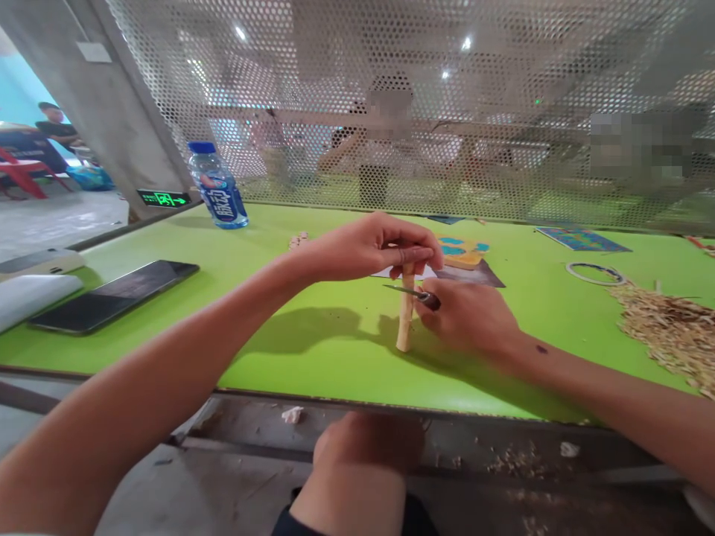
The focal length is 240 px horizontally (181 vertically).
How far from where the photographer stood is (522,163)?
74.2 cm

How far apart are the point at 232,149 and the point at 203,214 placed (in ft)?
0.784

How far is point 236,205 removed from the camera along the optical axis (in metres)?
0.533

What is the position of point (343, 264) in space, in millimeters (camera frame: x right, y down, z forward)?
(-10, -4, 178)

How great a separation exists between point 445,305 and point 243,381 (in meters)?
0.231

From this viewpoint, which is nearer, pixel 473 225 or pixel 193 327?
pixel 193 327

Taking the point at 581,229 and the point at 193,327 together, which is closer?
the point at 193,327

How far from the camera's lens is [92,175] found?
4.346 metres

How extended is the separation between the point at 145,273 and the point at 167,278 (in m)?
0.048

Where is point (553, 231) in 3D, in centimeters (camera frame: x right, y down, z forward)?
(56.1, -14.0, 65.5)

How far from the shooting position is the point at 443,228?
0.619 metres

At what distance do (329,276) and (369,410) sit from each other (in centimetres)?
16.3

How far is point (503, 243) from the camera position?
1.815 feet

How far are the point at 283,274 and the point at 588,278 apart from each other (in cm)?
55.1

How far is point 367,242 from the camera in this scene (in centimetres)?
18.1

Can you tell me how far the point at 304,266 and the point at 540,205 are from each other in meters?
0.864

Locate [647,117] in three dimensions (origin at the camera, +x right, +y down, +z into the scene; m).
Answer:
(2.122, -1.472, 1.650)

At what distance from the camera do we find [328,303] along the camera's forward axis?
1.105ft

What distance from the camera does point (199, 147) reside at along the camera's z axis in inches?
17.89

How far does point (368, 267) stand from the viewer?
0.179m
